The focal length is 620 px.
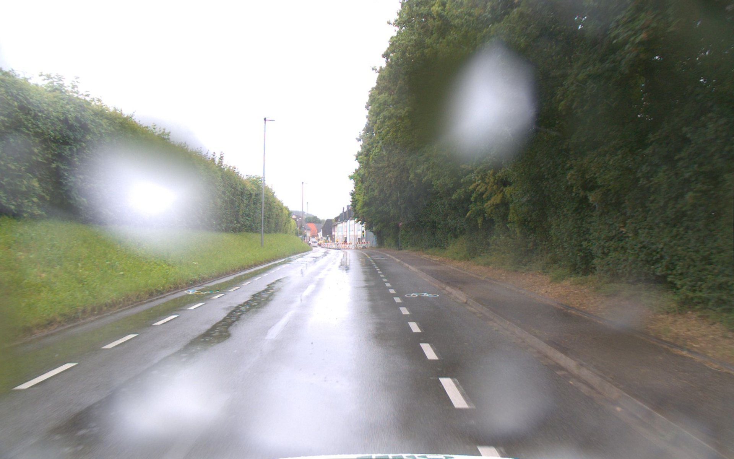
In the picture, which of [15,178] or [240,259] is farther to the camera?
[240,259]

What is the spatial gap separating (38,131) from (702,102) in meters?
13.9

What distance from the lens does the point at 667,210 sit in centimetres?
1003

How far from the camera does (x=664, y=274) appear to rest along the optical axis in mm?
10428

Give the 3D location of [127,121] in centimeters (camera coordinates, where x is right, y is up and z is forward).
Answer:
(-798, 324, 2005)

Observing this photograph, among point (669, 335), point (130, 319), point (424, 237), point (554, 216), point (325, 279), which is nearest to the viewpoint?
point (669, 335)

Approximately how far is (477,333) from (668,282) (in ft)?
12.6

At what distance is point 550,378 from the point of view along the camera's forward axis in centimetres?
651

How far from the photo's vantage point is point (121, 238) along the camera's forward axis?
17.3 metres

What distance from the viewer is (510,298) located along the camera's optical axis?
43.4 feet

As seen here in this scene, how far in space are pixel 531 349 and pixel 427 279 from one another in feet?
37.9

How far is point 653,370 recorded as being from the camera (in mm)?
6388

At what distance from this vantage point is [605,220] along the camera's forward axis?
40.8ft

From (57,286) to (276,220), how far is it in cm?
5702

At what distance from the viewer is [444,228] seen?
34.4 metres

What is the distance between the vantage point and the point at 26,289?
32.5ft

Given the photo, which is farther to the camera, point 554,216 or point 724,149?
point 554,216

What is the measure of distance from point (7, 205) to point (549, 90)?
39.5 ft

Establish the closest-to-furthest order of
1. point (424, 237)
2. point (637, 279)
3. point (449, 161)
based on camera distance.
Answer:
point (637, 279)
point (449, 161)
point (424, 237)

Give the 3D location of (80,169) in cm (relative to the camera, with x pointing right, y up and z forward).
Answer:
(-818, 149, 1724)

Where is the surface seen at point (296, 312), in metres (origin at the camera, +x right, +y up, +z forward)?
(-1.41, -1.51, 11.32)

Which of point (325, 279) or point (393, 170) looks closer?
point (325, 279)

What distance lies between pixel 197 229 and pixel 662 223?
1003 inches
